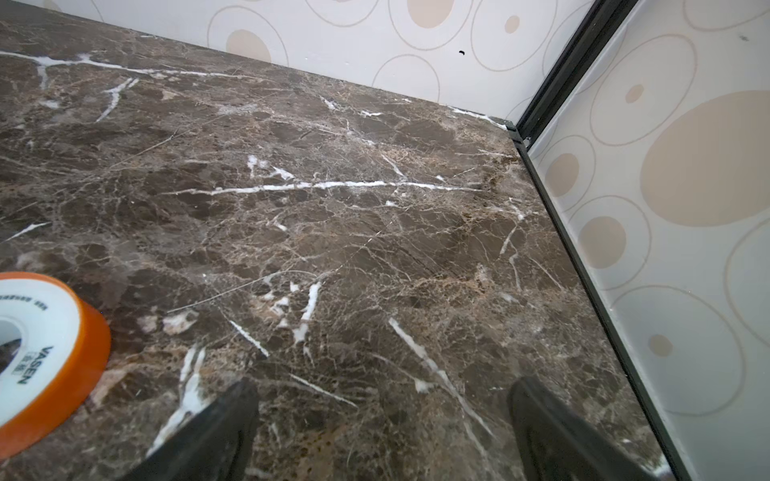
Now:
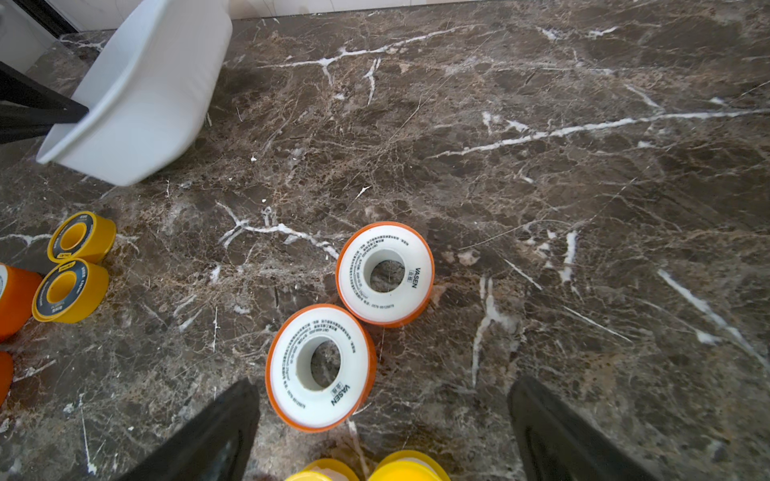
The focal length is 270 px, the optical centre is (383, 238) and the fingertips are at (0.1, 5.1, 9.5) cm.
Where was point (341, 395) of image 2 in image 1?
out of view
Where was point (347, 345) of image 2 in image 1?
out of view
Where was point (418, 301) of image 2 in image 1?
[22, 407]
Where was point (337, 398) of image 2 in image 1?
out of view
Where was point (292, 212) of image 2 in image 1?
out of view
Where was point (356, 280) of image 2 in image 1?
out of view
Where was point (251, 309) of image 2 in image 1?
out of view
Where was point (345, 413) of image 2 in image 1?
out of view
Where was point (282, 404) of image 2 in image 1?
out of view
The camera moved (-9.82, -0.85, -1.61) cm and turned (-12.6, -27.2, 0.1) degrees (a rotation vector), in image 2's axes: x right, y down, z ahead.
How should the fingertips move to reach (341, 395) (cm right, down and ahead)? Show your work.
Match in image 1: out of view, so can't triangulate
Estimated depth ≈ 16.8 cm
Right of the camera ≈ -2.6 cm
Down from the camera ≈ 9.1 cm
Offset = (right, down, depth) − fingertips = (-2.6, 9.1, 16.8) − (0.1, 5.1, 9.5) = (-2.7, 4.0, 7.3) cm
Would the fingertips close on that exact spot? no
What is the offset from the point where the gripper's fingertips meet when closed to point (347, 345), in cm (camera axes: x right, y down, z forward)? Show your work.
Match in image 1: out of view, so can't triangulate
Estimated depth ≈ 17.9 cm
Right of the camera ≈ -2.4 cm
Down from the camera ≈ 6.6 cm
Offset = (right, down, depth) − fingertips = (-2.4, 6.6, 17.9) − (0.1, 5.1, 9.5) = (-2.5, 1.5, 8.4) cm
Would the fingertips close on that exact spot? no
